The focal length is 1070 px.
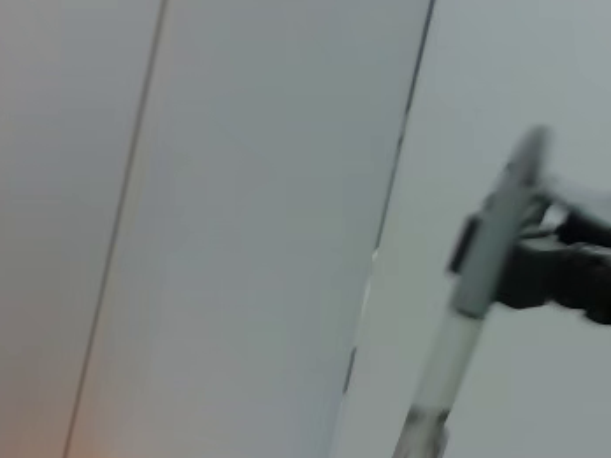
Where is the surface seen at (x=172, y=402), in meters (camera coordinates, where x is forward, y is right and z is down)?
(0.727, -0.091, 0.119)

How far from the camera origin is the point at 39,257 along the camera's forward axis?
57.5cm

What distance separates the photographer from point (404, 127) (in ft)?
3.236

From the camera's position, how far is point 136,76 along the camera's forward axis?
0.621 meters

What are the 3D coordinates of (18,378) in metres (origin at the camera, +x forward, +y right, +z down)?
(0.579, -0.157, 0.082)

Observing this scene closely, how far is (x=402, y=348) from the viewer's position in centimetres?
97.6

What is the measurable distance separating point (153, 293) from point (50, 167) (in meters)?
0.140

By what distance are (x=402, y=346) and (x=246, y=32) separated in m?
0.373

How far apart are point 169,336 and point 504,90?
42.0 centimetres

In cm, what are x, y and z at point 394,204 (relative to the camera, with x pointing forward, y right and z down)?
(98.6, 8.1, -2.3)

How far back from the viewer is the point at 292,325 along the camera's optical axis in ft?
2.849

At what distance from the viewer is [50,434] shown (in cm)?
61.4

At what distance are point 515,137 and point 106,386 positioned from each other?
0.470 meters

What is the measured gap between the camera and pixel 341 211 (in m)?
0.912

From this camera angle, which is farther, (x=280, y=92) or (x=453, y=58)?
(x=453, y=58)

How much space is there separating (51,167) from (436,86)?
0.493m

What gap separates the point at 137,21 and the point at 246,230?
207 millimetres

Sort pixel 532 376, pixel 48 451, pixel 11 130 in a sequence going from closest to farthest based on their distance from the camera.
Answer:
1. pixel 11 130
2. pixel 48 451
3. pixel 532 376

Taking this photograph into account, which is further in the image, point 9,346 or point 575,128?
point 575,128

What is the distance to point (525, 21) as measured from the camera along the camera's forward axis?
965 mm

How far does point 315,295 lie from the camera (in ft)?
2.934

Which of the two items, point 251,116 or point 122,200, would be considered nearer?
point 122,200

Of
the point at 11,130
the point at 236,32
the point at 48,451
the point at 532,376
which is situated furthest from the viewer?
the point at 532,376
